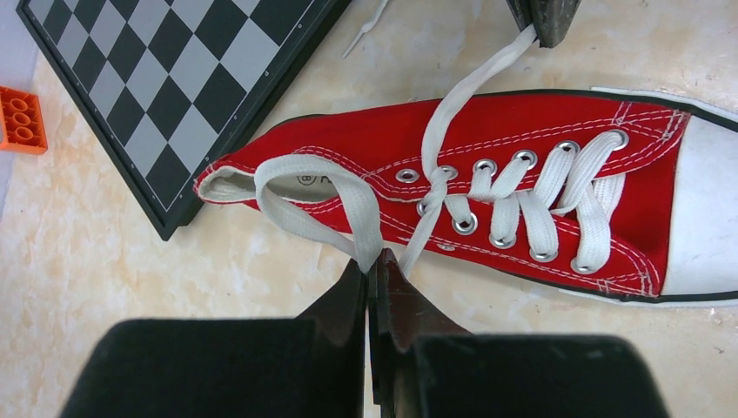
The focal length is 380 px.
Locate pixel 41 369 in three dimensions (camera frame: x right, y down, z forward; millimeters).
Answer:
(-330, 159, 368)

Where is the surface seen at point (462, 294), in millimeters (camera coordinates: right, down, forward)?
(47, 46, 203)

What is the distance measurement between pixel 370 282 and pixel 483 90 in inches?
5.43

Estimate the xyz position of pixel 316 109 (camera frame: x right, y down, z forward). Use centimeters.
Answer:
(-3.8, -6.5, 24.5)

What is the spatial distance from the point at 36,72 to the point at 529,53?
47.8cm

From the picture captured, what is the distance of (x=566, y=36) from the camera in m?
0.186

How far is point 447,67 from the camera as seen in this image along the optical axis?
210 mm

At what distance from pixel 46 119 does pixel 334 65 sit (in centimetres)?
33.7

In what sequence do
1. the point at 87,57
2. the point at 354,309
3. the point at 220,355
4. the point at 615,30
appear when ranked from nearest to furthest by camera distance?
the point at 220,355, the point at 354,309, the point at 615,30, the point at 87,57

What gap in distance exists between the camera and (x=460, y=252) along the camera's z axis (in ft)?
0.521

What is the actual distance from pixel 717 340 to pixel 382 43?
221 mm

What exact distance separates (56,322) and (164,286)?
16.1cm

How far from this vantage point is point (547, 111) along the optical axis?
156 mm

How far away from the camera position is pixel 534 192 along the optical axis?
143 millimetres

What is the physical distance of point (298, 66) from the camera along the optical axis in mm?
243

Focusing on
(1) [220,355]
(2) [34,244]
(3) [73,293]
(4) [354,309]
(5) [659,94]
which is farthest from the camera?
(2) [34,244]

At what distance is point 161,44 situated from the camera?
0.910 feet

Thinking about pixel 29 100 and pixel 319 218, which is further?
pixel 29 100

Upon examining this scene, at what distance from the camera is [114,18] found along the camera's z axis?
30.3cm

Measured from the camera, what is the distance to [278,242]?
25.4 centimetres

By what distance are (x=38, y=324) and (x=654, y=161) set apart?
0.516 meters

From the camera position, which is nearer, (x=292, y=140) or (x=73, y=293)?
(x=292, y=140)

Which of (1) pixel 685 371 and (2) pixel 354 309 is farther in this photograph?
(1) pixel 685 371
